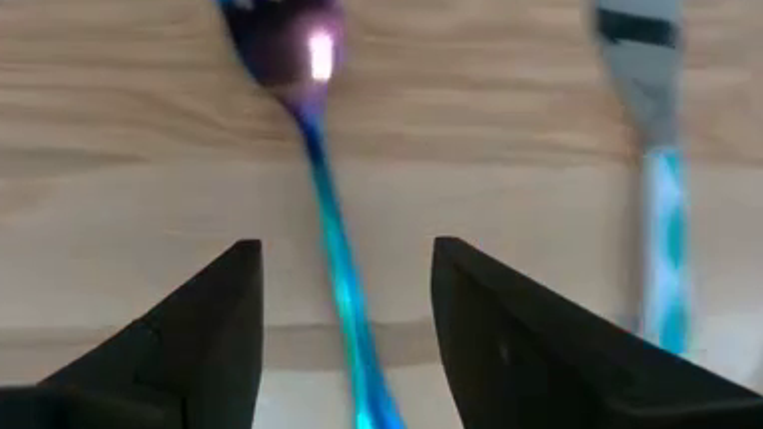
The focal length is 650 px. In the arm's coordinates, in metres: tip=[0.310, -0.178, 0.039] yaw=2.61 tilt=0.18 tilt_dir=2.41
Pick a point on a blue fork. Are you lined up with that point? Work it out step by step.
Blue fork: pixel (322, 170)
Going straight down, the gripper lands at: (303, 159)
Error right in the image ≈ 0.004 m
Error up in the image ≈ -0.003 m
Image right, in the arm's axes = (cos(yaw), sin(yaw)) = (cos(2.61), sin(2.61)) = (-0.862, 0.507)
Image up, in the arm's axes = (-sin(yaw), cos(yaw)) = (-0.507, -0.862)
Move = error right * image right + error up * image up = 0.004 * (-0.862, 0.507) + (-0.003) * (-0.507, -0.862) = (-0.002, 0.005) m
Target = tip + move = (0.310, -0.178) + (-0.002, 0.005) = (0.308, -0.173) m
Length of the move = sqrt((-0.002)^2 + 0.005^2) = 0.005 m
Lined up (within 0.02 m)? 0.005 < 0.02, so yes
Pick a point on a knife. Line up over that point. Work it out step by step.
Knife: pixel (638, 30)
Going straight down, the gripper lands at: (303, 159)
Error right in the image ≈ 0.082 m
Error up in the image ≈ 0.028 m
Image right, in the arm's axes = (cos(yaw), sin(yaw)) = (cos(2.61), sin(2.61)) = (-0.862, 0.507)
Image up, in the arm's axes = (-sin(yaw), cos(yaw)) = (-0.507, -0.862)
Move = error right * image right + error up * image up = 0.082 * (-0.862, 0.507) + 0.028 * (-0.507, -0.862) = (-0.085, 0.017) m
Target = tip + move = (0.310, -0.178) + (-0.085, 0.017) = (0.225, -0.161) m
Length of the move = sqrt((-0.085)^2 + 0.017^2) = 0.087 m
Lined up before the move (within 0.02 m)? 0.087 >= 0.02, so no
